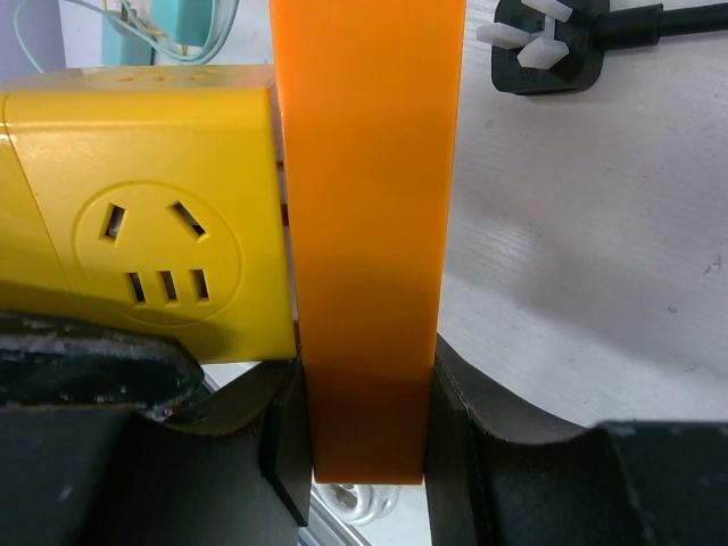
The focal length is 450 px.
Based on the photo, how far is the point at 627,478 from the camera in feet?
0.105

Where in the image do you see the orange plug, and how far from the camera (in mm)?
(366, 228), 87 mm

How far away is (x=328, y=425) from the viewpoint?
111 mm

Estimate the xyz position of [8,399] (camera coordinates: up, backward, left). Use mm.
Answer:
(-21, -78, 65)

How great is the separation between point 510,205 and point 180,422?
158mm

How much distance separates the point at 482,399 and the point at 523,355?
0.415ft

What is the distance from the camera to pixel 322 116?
77 millimetres

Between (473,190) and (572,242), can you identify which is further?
(473,190)

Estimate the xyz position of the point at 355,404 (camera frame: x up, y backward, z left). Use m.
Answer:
(-0.030, -0.107, 0.004)

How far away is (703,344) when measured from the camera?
153 millimetres

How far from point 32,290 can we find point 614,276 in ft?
0.582

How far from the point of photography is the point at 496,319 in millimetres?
206

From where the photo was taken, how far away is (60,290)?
0.285 feet

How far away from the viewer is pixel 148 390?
8.3cm

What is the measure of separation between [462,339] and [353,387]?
0.414ft

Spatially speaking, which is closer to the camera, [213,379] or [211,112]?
[211,112]

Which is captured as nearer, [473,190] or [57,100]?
[57,100]

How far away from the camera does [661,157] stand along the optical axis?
0.490ft
